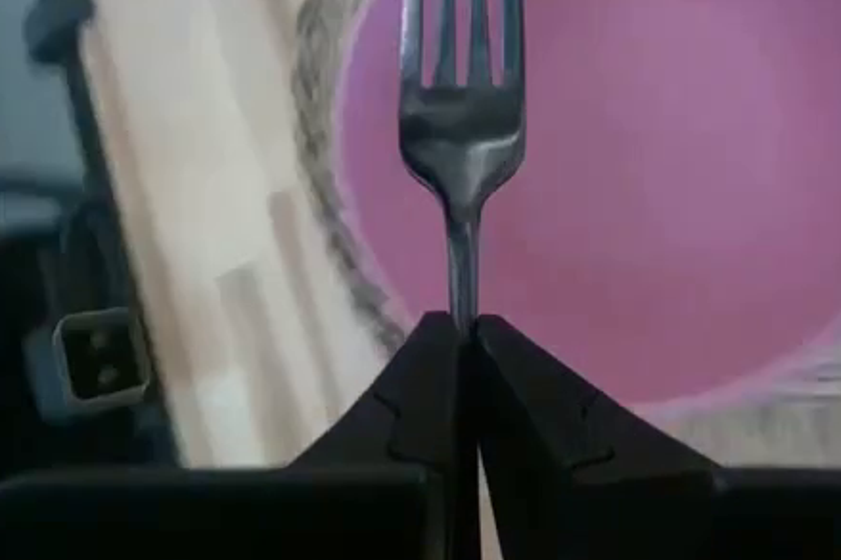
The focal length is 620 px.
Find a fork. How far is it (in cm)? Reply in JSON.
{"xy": [462, 117], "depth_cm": 9.9}
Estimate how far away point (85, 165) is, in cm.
36.2
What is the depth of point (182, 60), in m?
0.325
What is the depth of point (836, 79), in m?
0.170
